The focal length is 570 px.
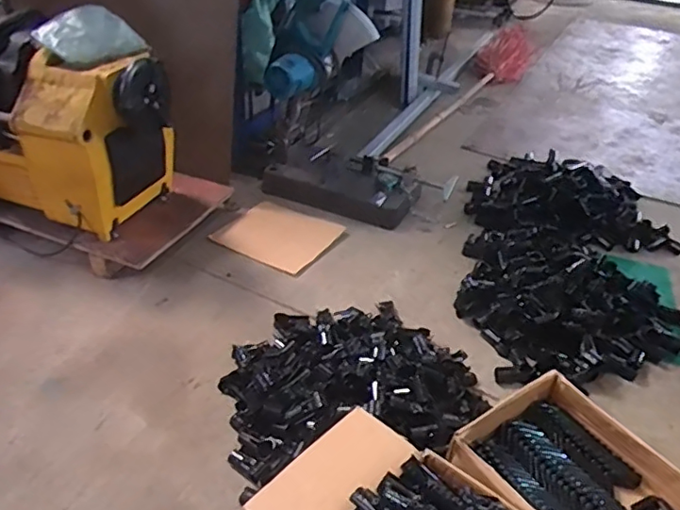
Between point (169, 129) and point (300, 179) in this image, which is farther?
point (300, 179)

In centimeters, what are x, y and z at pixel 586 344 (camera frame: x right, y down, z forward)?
(54.6, 20.0, 127.6)

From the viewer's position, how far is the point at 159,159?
1.432m

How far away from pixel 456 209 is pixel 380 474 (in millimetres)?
1072

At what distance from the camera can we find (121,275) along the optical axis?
1.399 m

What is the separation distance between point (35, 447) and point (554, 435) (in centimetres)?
93.7

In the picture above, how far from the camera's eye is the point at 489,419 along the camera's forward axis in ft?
3.282

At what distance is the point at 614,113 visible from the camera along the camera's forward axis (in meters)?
2.475

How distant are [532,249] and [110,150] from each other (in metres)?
1.055

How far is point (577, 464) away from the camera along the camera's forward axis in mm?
999

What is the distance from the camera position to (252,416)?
105.7cm

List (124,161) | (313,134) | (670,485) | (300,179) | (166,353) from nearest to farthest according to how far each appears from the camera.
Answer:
(670,485) → (166,353) → (124,161) → (300,179) → (313,134)

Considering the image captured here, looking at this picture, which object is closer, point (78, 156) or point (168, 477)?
point (168, 477)

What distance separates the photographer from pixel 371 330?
1.259 metres

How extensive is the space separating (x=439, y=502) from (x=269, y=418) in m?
0.383

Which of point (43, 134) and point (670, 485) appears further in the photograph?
point (43, 134)

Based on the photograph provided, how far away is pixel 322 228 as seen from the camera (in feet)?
5.279

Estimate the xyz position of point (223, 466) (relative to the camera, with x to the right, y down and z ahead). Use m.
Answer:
(-0.208, 0.379, 1.003)

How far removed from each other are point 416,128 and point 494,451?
1.479m

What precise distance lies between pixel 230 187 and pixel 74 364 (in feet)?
2.276

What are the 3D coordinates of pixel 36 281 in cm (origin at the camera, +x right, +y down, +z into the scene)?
(-71.8, 6.3, 133.7)

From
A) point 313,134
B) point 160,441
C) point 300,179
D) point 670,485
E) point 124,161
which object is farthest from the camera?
point 313,134

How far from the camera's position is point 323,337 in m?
1.198
